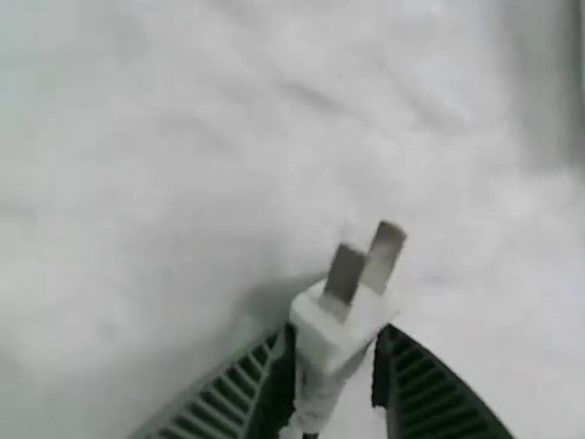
Which of the two, the surface at (46,33) or the plug at (335,320), is further from the camera?
[A] the plug at (335,320)
[B] the surface at (46,33)
Answer: A
What depth would a depth sensor at the camera report for the surface at (383,6)?
[A] 8.9 centimetres
[B] 5.3 centimetres
Answer: A
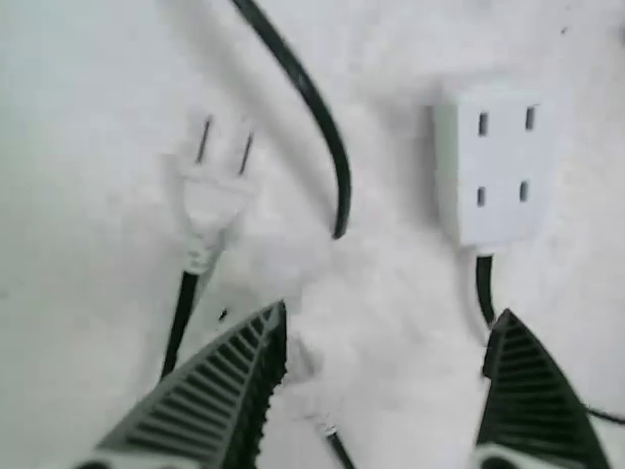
Which of the two, the surface at (381,361) or the double outlet at (491,169), is further from the camera?
[A] the surface at (381,361)
[B] the double outlet at (491,169)
Answer: A
What depth would a depth sensor at the camera report for the surface at (377,352)?
[A] 36.6 centimetres
[B] 17.4 centimetres
[C] 8.2 centimetres
Answer: B
